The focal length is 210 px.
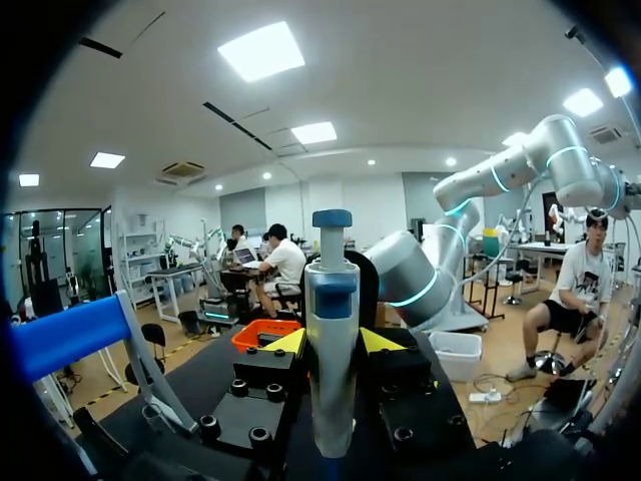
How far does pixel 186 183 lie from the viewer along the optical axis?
3898 mm

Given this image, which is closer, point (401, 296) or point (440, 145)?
point (401, 296)

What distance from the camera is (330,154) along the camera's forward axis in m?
3.662

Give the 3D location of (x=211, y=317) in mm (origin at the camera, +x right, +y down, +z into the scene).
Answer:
(-1545, 877, 2375)

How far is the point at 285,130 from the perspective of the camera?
272.3 centimetres

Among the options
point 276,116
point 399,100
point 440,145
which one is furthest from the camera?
point 440,145

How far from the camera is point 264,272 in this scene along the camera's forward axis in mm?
2323

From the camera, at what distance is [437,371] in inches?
15.78

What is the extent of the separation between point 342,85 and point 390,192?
3620 millimetres

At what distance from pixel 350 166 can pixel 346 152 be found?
0.914 metres

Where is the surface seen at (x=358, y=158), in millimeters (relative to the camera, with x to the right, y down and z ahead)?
(555, -1815, 3940)

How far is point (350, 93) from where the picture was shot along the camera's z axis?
1.906 m

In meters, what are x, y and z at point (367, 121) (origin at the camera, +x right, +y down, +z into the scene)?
(0.527, -1.833, 2.612)

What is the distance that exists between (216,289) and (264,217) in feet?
11.088

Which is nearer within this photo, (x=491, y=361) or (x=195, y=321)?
(x=491, y=361)

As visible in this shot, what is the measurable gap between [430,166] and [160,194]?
6.533 m

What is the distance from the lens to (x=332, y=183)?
5120mm

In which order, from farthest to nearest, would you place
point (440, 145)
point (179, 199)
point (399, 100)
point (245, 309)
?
point (179, 199)
point (440, 145)
point (245, 309)
point (399, 100)

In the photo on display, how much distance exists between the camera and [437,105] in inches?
78.42

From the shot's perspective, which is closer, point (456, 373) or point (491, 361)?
point (456, 373)

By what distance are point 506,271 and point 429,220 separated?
2458mm

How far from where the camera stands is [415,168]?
182.80 inches

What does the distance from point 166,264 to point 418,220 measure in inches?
239.64
